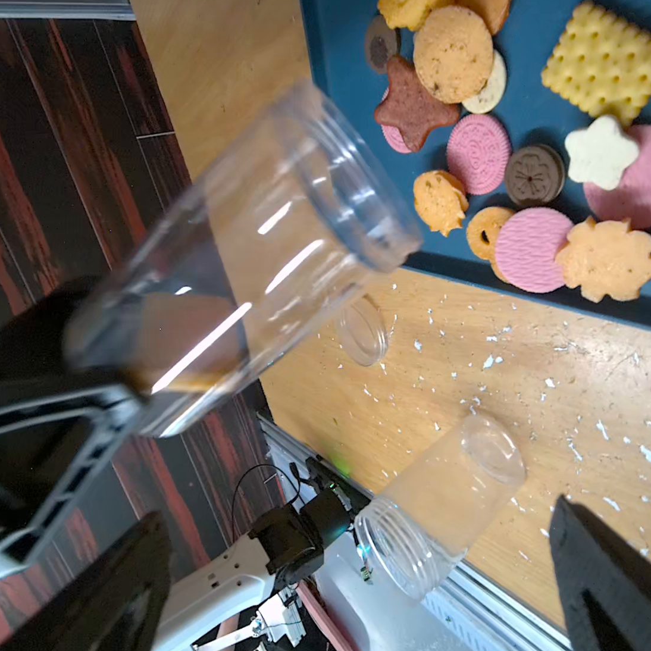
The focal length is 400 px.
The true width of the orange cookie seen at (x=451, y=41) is 43 mm.
